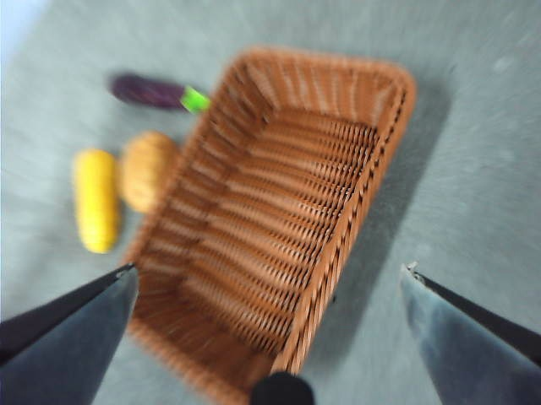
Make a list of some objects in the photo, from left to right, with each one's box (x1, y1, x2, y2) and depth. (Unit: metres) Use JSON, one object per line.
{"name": "yellow corn", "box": [74, 149, 119, 253], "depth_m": 0.437}
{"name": "purple eggplant", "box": [110, 73, 210, 113], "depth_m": 0.487}
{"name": "brown wicker basket", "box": [126, 49, 415, 404], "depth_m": 0.374}

